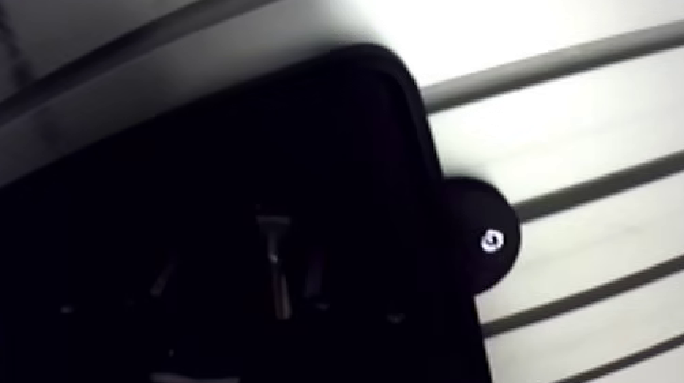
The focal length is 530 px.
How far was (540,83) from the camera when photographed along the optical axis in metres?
0.16

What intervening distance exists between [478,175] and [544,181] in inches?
0.98

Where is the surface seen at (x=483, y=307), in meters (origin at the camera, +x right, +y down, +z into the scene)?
(0.056, 0.046, 0.199)

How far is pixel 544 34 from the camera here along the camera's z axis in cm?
15.4

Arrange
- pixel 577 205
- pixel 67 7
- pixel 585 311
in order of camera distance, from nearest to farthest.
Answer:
1. pixel 67 7
2. pixel 577 205
3. pixel 585 311

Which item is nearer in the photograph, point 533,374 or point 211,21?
point 211,21

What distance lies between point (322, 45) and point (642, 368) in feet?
0.70

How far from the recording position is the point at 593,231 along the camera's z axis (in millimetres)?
184

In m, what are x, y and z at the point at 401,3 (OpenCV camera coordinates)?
(0.018, -0.057, 0.151)

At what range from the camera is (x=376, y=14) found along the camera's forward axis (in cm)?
15.3

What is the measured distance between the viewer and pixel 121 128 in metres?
0.17

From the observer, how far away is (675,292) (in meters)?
0.20

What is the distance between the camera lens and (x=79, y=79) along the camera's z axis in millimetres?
163

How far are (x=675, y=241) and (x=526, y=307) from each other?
2.81 inches

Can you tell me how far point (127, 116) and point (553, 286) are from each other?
17.2cm

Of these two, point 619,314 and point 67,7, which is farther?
point 619,314

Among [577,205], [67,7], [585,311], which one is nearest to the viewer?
[67,7]

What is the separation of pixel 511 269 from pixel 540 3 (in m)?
0.10

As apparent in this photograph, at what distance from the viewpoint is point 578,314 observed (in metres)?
0.20

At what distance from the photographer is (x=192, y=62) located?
15.9 centimetres

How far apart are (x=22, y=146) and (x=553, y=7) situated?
193 mm

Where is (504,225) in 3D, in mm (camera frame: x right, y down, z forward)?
(55, 11, 171)
